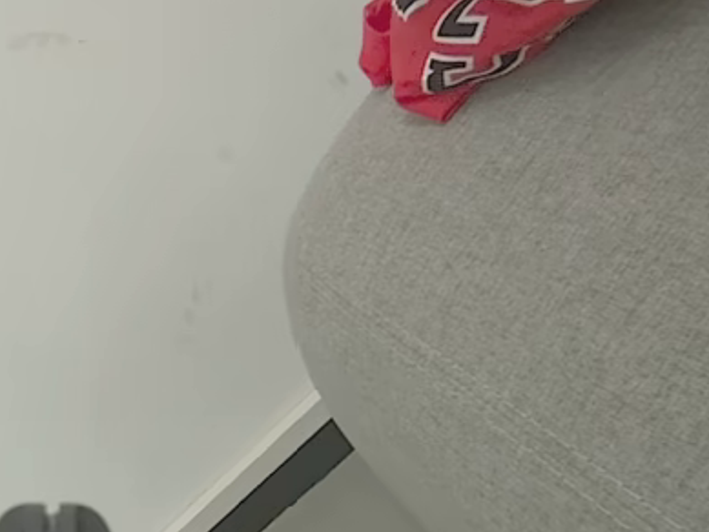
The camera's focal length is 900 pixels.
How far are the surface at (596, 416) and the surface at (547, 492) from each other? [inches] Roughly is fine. My estimate is 1 inch.
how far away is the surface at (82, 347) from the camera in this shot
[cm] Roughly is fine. Roughly 69 centimetres.
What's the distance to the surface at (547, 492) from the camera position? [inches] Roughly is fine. The surface at (547, 492) sits about 11 inches away.
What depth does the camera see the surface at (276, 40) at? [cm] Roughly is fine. 69 centimetres, roughly.
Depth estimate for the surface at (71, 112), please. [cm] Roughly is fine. Around 63 centimetres.
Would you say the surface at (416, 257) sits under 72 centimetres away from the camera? yes
